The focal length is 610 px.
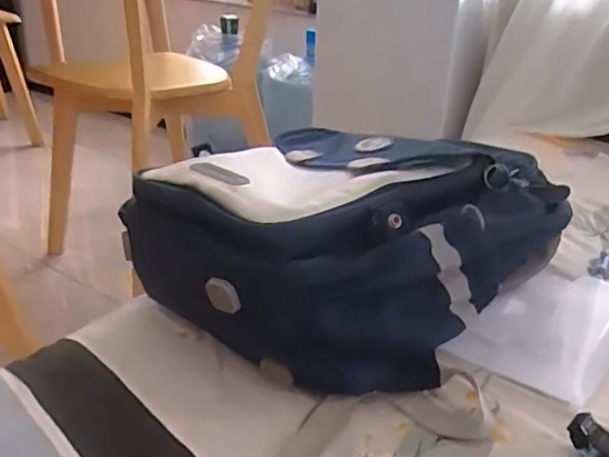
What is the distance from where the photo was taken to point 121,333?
0.564m

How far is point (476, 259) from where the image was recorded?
0.470m

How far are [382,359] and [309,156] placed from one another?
10.41 inches

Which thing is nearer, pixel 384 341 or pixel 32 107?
pixel 384 341

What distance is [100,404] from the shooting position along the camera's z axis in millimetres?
493

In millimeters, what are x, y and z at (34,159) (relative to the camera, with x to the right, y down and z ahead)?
(-937, -239, 2215)

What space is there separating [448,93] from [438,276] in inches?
43.34

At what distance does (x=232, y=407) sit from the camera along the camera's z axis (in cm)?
47.5

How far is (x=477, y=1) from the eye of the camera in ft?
4.298

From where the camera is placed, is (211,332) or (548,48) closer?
(211,332)

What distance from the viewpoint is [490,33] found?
4.332ft

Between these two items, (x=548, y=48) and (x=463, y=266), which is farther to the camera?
(x=548, y=48)

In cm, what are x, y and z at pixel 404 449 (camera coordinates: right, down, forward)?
(7.2, 16.0, 43.6)

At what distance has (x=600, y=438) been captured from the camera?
0.425 meters

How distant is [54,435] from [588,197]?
78.5 centimetres

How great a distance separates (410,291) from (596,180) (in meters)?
0.675

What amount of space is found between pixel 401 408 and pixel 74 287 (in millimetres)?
1146

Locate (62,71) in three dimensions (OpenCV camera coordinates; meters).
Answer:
(-0.472, -0.307, 1.245)

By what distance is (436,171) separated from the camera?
0.530 meters

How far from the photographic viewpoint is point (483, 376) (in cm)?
51.8

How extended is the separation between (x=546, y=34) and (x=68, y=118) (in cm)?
103.9

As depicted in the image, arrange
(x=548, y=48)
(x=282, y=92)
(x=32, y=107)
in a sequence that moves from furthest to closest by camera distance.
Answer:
(x=32, y=107), (x=282, y=92), (x=548, y=48)

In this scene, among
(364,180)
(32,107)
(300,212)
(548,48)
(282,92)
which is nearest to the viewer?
(300,212)
